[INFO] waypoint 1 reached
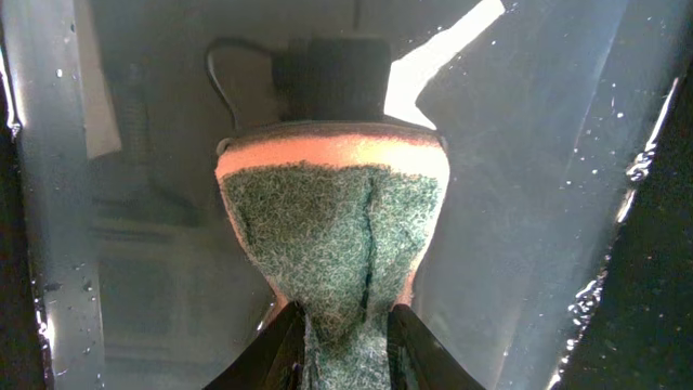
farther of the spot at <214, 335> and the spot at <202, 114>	the spot at <214, 335>
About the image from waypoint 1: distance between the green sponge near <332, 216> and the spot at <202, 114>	4.5 centimetres
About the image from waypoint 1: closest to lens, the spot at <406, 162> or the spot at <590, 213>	the spot at <406, 162>
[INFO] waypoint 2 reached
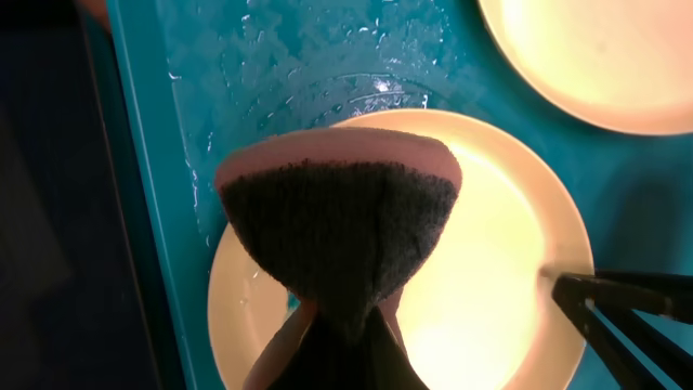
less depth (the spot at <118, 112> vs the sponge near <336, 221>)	the sponge near <336, 221>
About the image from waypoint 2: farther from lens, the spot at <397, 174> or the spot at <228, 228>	the spot at <228, 228>
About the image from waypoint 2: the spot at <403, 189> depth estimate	7.8 centimetres
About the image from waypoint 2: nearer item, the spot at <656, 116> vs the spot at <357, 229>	the spot at <357, 229>
